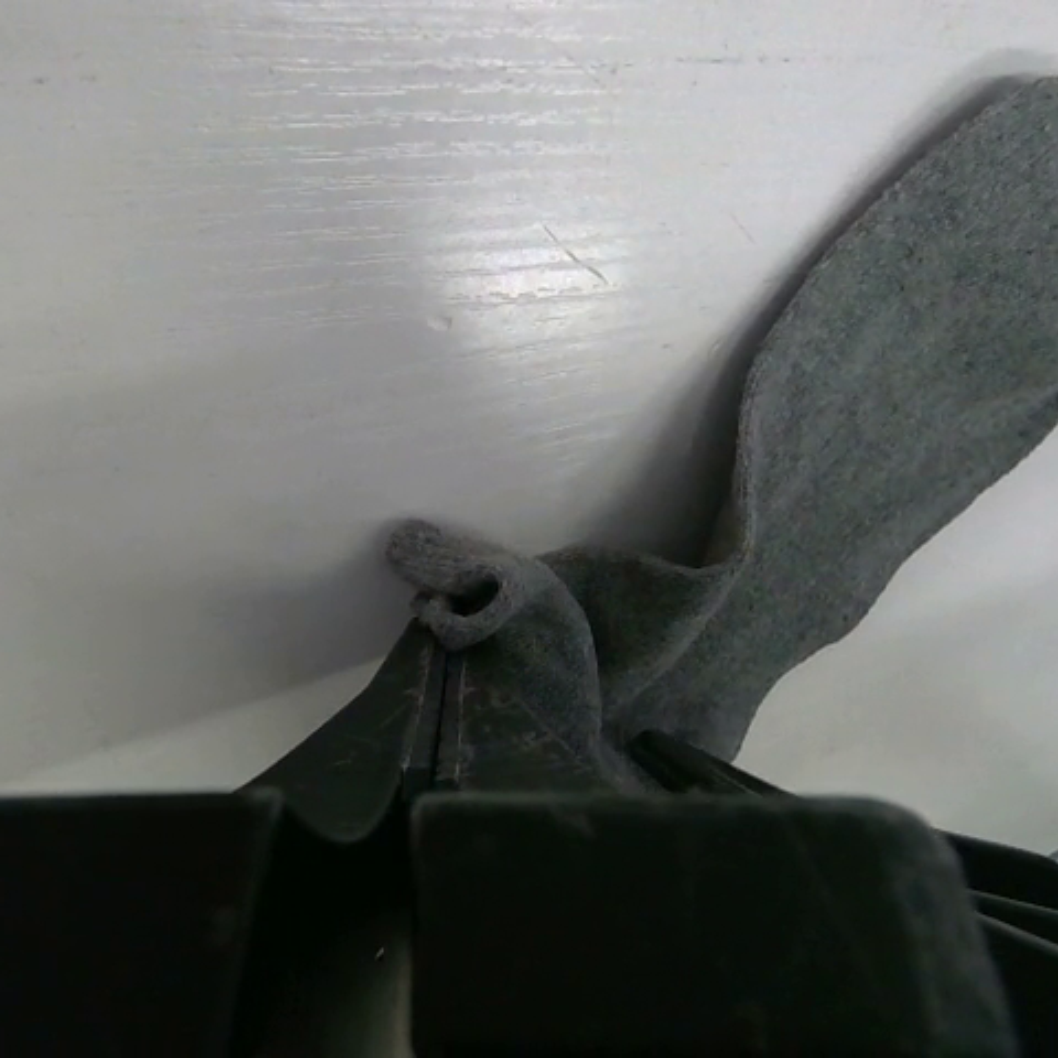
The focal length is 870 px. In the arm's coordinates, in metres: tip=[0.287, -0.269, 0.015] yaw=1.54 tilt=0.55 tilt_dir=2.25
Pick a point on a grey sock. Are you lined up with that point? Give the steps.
Grey sock: at (957, 320)
Spot straight below the gripper: (445, 624)
Error right in the picture: about 0.105 m
Error up in the picture: about 0.042 m
Picture right, in the arm's axes = (cos(yaw), sin(yaw)) = (cos(1.54), sin(1.54)) = (0.031, 1.000)
Picture up, in the arm's axes = (-sin(yaw), cos(yaw)) = (-1.000, 0.031)
Move = error right * picture right + error up * picture up = 0.105 * (0.031, 1.000) + 0.042 * (-1.000, 0.031) = (-0.039, 0.106) m
Goal = tip + move = (0.287, -0.269) + (-0.039, 0.106) = (0.248, -0.163) m
Distance to move = sqrt((-0.039)^2 + 0.106^2) = 0.113 m
Lined up (within 0.02 m)? 0.113 >= 0.02, so no
